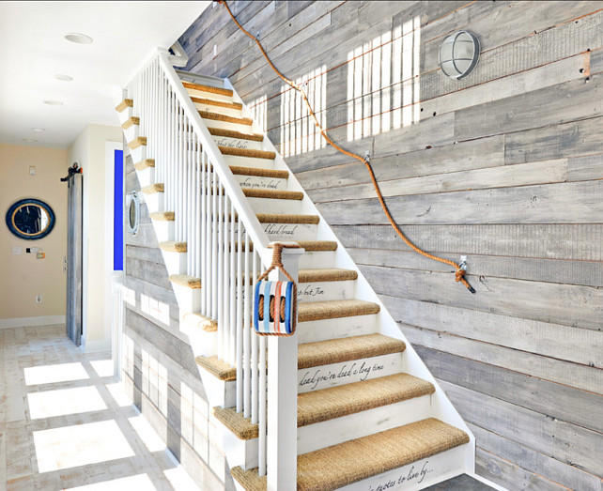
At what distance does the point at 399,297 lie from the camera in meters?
2.68

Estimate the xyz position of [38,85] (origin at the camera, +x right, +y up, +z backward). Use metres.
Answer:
(-2.21, 1.34, -3.88)

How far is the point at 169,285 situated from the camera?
2.93m

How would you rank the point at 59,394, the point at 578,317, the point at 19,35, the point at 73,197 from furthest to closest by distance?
the point at 73,197 → the point at 59,394 → the point at 19,35 → the point at 578,317

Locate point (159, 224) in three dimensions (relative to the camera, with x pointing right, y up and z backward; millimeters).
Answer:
(-922, 134, -2990)

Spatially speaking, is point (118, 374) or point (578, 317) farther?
point (118, 374)

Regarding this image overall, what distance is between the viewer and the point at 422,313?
8.30ft

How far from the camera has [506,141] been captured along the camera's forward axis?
2.08 m

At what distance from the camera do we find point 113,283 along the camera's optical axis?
14.5 feet

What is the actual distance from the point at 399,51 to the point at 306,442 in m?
2.15

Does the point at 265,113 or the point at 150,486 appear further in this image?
the point at 265,113

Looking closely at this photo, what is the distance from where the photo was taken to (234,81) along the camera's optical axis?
175 inches

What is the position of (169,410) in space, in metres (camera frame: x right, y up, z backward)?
(-0.84, -1.05, -2.93)

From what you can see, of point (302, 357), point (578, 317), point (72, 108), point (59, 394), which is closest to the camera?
point (578, 317)

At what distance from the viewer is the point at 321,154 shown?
3.29 meters

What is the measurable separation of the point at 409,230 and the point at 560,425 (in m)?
1.17

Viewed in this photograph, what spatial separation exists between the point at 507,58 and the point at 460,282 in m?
1.05

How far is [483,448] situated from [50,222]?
21.7ft

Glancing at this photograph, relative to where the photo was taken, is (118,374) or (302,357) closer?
(302,357)

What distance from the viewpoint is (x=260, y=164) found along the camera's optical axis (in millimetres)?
3709

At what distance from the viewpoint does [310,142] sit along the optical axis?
3.39 meters

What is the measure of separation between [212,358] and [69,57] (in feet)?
7.93

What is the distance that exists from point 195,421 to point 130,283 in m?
1.74
